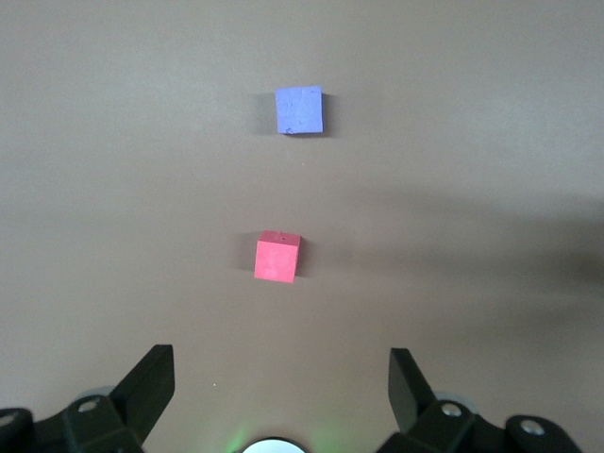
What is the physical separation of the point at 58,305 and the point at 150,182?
0.946 ft

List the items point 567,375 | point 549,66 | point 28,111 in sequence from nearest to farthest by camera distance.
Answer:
point 549,66, point 28,111, point 567,375

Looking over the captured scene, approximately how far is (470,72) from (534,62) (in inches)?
3.53

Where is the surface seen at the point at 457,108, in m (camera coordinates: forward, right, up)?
(0.536, 0.224, 0.181)

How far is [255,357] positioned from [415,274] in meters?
0.315

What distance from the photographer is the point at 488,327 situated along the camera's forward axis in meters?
0.617

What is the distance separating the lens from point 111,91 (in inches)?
21.73

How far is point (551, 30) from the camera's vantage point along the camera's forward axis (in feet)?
1.662

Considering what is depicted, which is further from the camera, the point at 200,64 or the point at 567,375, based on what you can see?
the point at 567,375

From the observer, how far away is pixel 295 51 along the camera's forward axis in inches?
20.76

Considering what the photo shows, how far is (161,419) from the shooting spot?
27.28 inches

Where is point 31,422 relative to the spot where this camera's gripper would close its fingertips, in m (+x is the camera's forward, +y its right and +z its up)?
(-0.064, -0.065, 0.009)

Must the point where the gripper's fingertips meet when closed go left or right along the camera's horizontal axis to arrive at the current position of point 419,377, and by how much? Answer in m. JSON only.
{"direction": "right", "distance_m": 0.050}

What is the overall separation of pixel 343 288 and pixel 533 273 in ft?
1.014

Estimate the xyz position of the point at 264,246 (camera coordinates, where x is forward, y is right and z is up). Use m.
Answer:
(0.539, -0.059, -0.024)

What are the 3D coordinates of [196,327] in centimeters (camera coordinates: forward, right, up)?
(64.2, -19.0, -17.0)

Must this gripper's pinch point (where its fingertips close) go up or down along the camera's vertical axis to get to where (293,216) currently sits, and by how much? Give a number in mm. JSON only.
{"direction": "up", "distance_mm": 85}

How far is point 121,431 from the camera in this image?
8.8cm

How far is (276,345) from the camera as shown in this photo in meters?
0.644

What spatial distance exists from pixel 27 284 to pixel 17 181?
0.181m

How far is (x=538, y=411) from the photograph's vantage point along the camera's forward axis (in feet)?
2.137

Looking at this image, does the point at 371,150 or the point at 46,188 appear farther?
the point at 46,188

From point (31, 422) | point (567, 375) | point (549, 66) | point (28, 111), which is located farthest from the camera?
point (567, 375)

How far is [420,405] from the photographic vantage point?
0.378ft

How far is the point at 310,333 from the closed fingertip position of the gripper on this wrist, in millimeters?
485

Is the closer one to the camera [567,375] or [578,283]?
[578,283]

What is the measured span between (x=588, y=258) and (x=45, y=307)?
3.027ft
